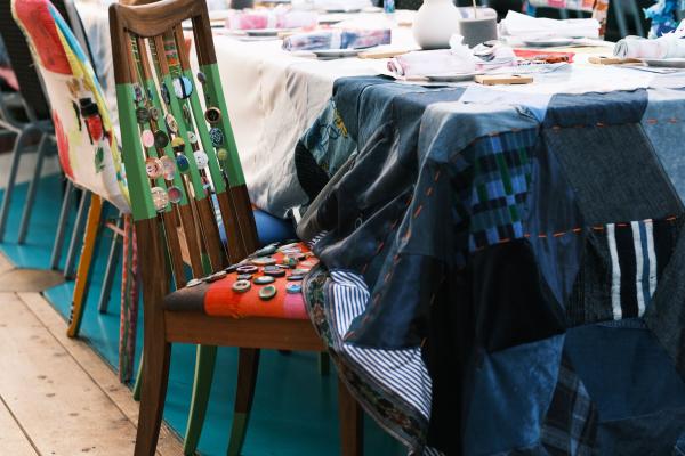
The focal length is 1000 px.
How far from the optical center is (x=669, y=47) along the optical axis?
1845 mm

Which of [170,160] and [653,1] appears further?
[653,1]

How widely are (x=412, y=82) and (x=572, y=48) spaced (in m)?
0.65

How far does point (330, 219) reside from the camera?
1737mm

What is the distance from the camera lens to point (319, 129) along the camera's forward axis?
6.32 ft

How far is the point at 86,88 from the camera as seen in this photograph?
2.21 meters

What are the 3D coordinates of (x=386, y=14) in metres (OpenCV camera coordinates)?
(0.13, -0.66, 3.07)

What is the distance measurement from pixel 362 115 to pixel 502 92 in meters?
0.26

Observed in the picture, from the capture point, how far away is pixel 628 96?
1.52 metres

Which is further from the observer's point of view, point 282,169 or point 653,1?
point 653,1

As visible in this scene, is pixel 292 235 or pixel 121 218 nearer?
pixel 292 235

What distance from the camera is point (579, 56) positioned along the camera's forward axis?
2.11m

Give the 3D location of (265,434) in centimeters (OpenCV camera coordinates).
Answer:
(-17, 46, 224)

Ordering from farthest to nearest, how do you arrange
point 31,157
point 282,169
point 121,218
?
point 31,157 → point 121,218 → point 282,169

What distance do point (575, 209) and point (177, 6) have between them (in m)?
0.82

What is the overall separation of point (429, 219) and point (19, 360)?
166 centimetres

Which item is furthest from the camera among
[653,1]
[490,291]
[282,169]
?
[653,1]

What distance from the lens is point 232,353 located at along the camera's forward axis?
8.84ft

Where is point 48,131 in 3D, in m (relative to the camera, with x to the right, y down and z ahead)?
(-1.06, -0.35, 3.62)

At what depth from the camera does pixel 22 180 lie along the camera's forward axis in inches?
183

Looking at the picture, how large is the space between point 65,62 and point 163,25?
1.69ft

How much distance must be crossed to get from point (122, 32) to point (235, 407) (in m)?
0.82

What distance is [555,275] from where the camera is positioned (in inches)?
56.5
